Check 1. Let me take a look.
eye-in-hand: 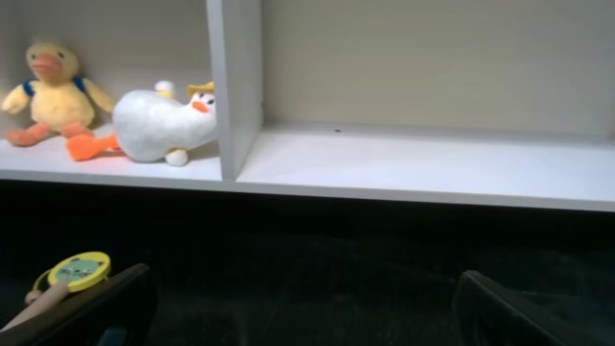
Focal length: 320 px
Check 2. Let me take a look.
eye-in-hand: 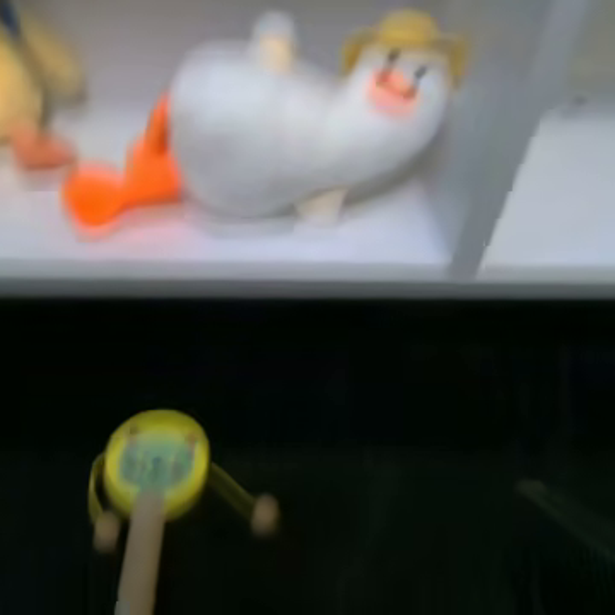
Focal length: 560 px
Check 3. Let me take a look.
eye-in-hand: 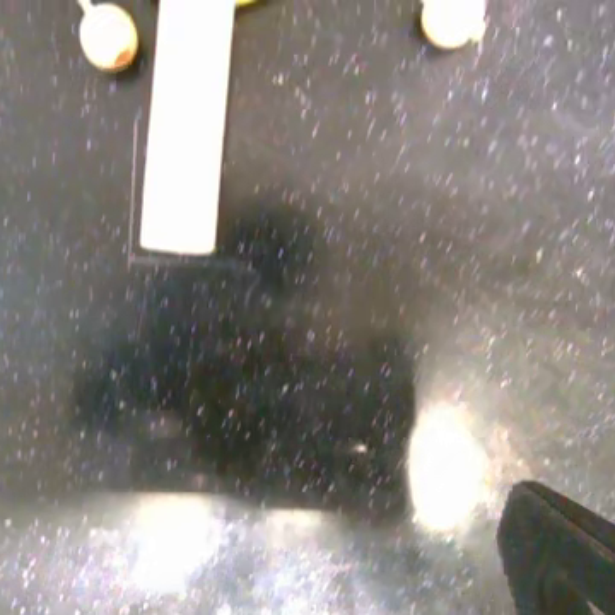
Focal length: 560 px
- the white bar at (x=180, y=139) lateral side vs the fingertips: left
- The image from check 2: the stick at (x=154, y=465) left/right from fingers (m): left 0.040
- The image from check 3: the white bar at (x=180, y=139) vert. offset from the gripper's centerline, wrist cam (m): up 0.054
